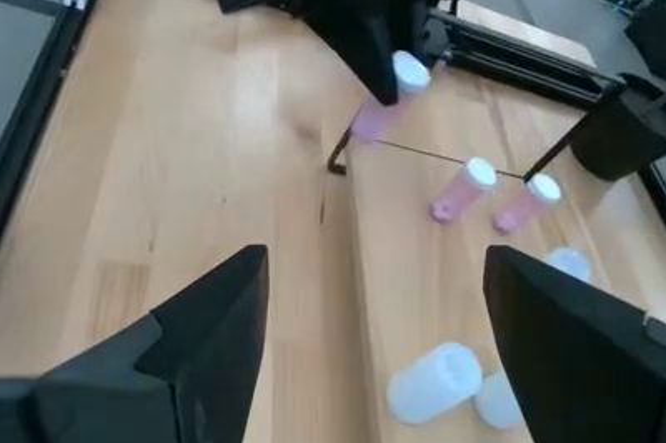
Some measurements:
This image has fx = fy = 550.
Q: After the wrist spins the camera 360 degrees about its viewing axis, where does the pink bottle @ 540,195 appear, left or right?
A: right
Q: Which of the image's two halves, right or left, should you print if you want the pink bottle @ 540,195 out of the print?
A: left
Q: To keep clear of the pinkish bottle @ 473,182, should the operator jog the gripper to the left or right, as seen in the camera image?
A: left
